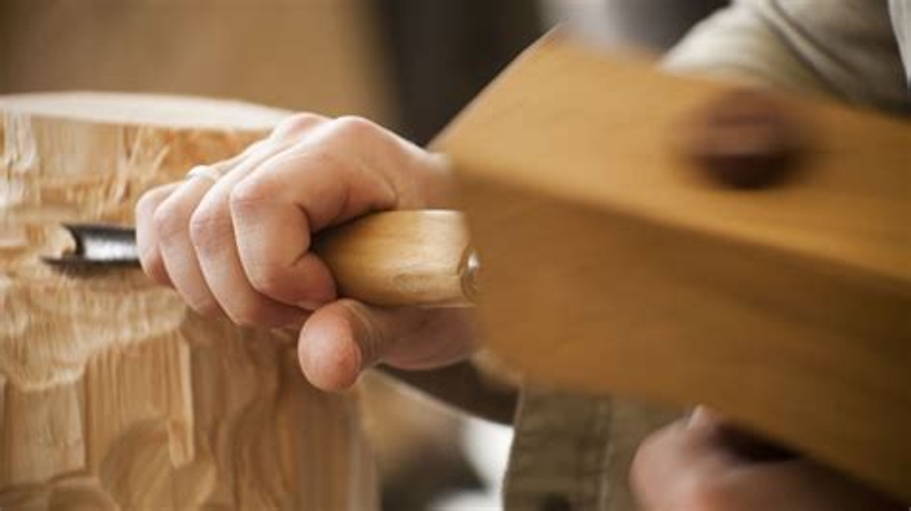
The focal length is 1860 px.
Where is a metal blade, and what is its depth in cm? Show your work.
Position in the image: (98, 246)
Edges: (43, 258), (135, 243)
Size in pixels = √((135 - 43)² + (258 - 243)²) = 93 px
True size ≈ 4.2 cm
Depth = focal length × true size / size in pixels = 1860 × 4.2 / 93 = 84.0 cm
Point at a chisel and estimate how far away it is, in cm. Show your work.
Position in the image: (348, 252)
Edges: (49, 256), (475, 260)
Size in pixels = √((475 - 49)² + (260 - 256)²) = 426 px
True size ≈ 17.3 cm
Depth = focal length × true size / size in pixels = 1860 × 17.3 / 426 = 75.5 cm
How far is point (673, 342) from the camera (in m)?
0.567
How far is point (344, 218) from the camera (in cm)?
78.8
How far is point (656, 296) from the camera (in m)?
0.562
